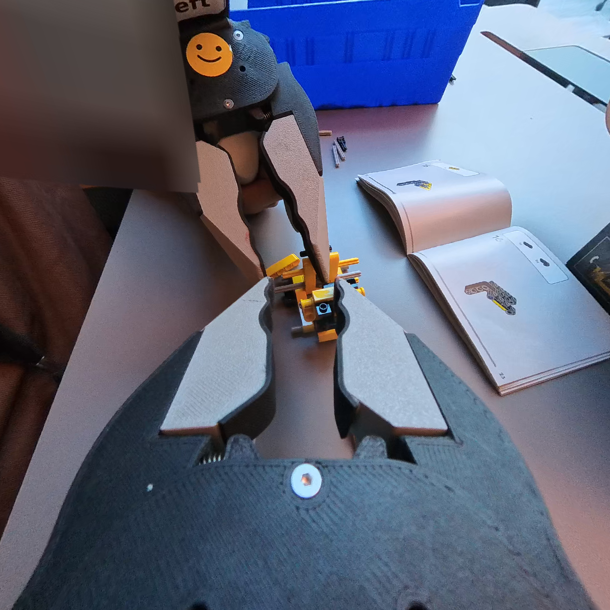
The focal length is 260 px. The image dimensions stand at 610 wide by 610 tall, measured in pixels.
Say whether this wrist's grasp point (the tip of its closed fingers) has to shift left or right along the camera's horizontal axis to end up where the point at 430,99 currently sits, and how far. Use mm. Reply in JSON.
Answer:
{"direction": "right", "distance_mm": 173}

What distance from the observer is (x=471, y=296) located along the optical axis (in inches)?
7.31

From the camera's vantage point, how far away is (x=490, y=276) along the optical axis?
0.194 meters

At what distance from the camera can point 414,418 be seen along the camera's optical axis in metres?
0.065

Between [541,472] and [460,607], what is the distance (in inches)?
6.00

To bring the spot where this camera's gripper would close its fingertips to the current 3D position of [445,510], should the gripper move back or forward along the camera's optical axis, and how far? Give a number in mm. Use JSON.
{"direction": "back", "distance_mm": 107}

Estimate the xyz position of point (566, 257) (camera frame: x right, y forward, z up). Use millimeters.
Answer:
(214, 210, 39)

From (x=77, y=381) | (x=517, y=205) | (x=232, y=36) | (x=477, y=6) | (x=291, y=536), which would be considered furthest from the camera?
(x=477, y=6)

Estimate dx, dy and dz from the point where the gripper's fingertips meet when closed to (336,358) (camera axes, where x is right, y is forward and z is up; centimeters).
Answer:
(1.1, -6.8, -3.2)

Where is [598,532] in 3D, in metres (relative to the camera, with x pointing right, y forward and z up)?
(0.142, 0.124, -0.110)

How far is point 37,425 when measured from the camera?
176mm

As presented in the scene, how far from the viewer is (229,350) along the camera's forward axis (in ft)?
0.282

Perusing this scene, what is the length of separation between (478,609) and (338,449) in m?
0.119

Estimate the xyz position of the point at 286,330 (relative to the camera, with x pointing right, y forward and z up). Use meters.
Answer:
(-0.014, 0.189, -0.019)

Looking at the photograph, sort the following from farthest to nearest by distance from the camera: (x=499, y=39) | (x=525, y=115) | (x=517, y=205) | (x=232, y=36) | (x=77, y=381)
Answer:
1. (x=499, y=39)
2. (x=525, y=115)
3. (x=517, y=205)
4. (x=77, y=381)
5. (x=232, y=36)

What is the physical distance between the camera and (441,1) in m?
0.267

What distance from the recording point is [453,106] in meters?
0.350

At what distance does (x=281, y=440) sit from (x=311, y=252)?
114mm

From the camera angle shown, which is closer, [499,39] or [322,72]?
[322,72]

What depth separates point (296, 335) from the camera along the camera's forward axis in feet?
0.613

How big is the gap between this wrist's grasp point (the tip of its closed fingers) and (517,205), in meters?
0.237

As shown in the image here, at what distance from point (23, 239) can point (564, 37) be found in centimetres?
84.1

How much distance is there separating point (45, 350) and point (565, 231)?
1.428 ft

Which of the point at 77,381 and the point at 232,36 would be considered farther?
the point at 77,381

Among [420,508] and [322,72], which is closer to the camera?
[420,508]

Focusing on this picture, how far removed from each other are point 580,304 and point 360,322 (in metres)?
0.191

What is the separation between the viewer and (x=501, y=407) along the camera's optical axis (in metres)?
0.154
